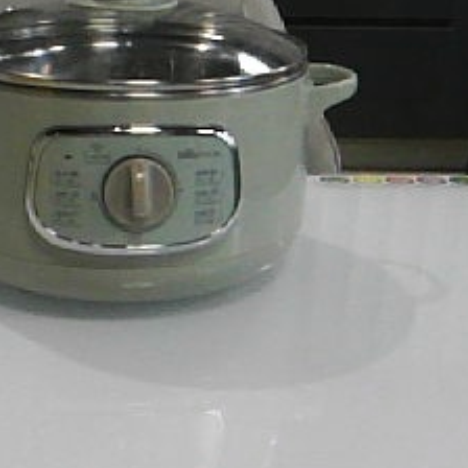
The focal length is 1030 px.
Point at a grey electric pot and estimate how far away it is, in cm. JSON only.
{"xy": [122, 126], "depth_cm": 55.7}
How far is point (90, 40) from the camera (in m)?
0.61
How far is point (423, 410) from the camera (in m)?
0.53
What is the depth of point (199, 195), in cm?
57.5
